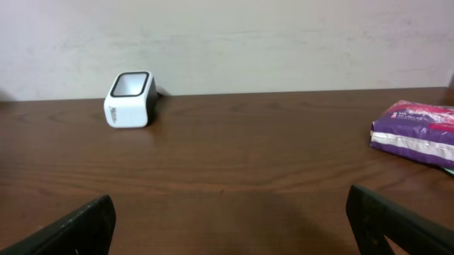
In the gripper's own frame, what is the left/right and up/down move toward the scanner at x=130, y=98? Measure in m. It's 0.19 m left and 0.07 m down.
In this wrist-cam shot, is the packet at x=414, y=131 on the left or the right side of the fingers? The packet at x=414, y=131? right.
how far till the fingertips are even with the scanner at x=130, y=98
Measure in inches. That'd be 14 in.
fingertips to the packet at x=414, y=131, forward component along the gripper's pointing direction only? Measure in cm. About 23 cm.
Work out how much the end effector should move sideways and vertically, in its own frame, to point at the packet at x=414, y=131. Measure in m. The gripper should go 0.28 m right and 0.07 m down.
